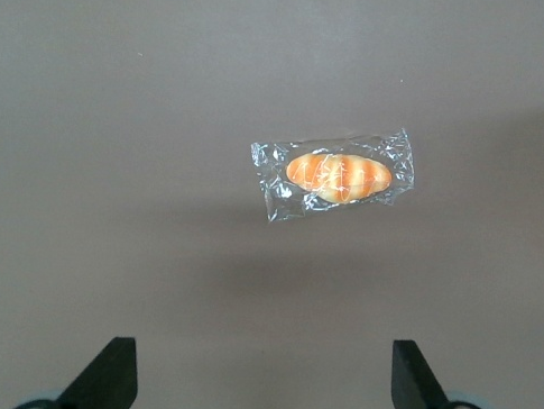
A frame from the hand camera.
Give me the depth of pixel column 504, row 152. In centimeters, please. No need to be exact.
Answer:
approx. 54 centimeters
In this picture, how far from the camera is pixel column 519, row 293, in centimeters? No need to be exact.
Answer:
approx. 58 centimeters
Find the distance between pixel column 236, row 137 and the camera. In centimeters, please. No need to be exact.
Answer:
approx. 54 centimeters
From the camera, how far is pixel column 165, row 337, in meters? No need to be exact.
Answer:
approx. 0.59 meters
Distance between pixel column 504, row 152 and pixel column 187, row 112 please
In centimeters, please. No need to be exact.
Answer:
approx. 40 centimeters
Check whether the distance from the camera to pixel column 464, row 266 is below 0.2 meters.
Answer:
no
